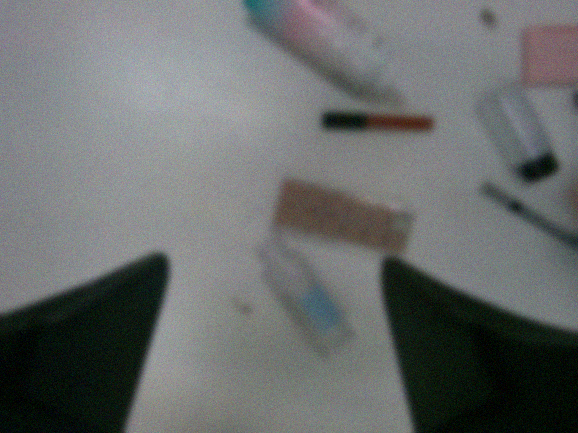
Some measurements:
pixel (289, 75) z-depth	31.5 cm
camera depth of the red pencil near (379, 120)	31.6 cm
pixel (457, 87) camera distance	33.1 cm
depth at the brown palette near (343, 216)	32.0 cm
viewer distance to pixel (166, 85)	30.6 cm
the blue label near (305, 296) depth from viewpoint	29.2 cm
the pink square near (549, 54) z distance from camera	33.2 cm
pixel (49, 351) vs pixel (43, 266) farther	pixel (43, 266)
